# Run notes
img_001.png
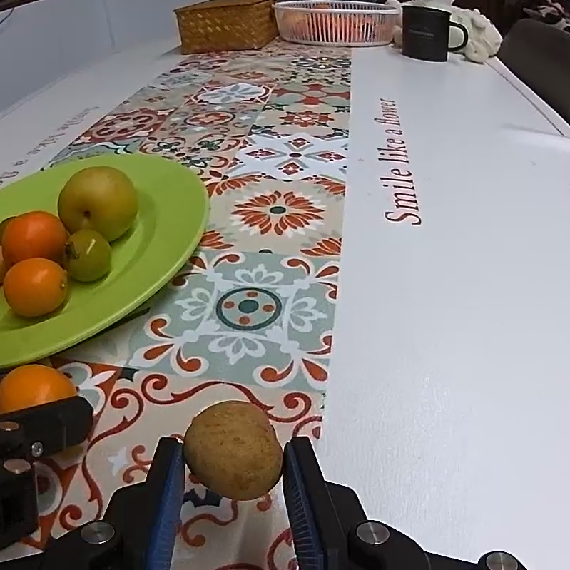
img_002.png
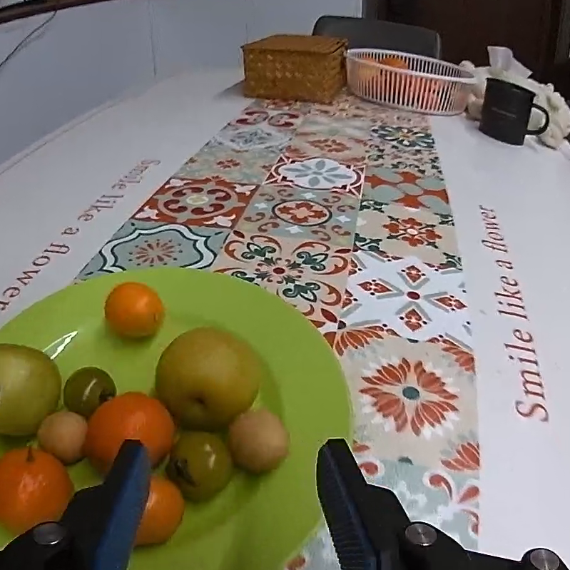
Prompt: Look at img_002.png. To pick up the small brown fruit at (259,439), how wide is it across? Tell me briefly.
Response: Looks like 2.8 cm.

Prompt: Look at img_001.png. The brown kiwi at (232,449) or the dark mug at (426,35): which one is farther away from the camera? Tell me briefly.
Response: The more distant is the dark mug.

